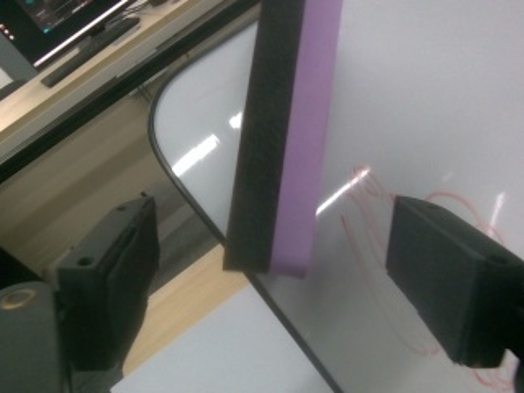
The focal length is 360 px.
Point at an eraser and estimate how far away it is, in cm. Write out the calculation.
Location: (285, 130)
Opposite edges: (241, 129), (323, 140)
Apparent span = √((323 − 241)² + (140 − 129)²) = 83 px
Real span ≈ 2.6 cm
Distance = focal length × real span ÷ apparent span = 360 × 2.6 ÷ 83 = 11.3 cm
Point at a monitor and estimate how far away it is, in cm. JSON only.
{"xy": [54, 17], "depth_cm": 129.0}
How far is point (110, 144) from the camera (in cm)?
129.9
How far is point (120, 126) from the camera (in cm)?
128.2
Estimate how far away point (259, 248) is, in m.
0.12
